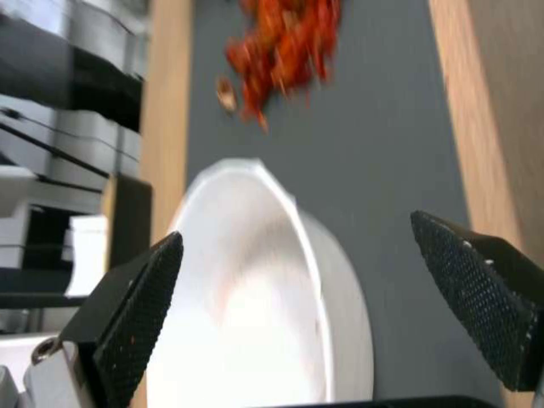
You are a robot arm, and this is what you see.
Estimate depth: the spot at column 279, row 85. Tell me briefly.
Somewhere near 33.9 cm.
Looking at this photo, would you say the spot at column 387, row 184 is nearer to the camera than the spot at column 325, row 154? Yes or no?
Yes
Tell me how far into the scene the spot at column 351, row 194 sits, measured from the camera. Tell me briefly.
Roughly 25.5 cm.
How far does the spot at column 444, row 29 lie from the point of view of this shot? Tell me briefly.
That's 21.9 cm.
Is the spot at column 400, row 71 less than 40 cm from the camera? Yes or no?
Yes
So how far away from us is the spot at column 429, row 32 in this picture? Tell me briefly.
Looks like 22.6 cm.
